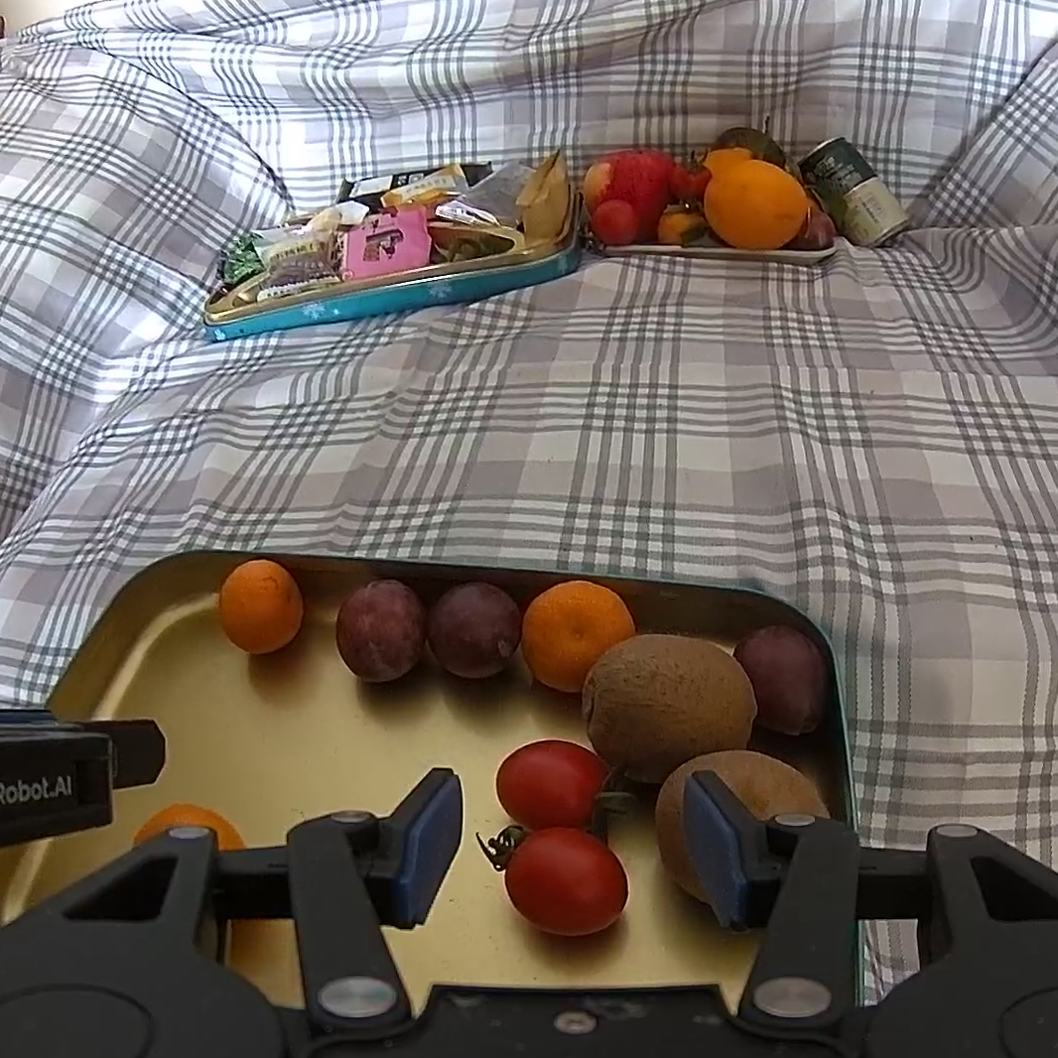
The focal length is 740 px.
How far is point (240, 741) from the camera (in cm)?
28.3
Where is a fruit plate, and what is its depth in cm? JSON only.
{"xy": [276, 739], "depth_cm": 28.3}
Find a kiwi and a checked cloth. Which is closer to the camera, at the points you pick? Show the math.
Kiwi: pixel (662, 699), depth ≈ 23.8 cm
Checked cloth: pixel (1043, 448), depth ≈ 32.3 cm
Comparison: 23.8 < 32.3
Closer to the camera: kiwi
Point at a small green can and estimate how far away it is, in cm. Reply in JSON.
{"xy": [834, 170], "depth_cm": 50.3}
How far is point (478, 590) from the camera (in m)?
0.291
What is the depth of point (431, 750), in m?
0.277
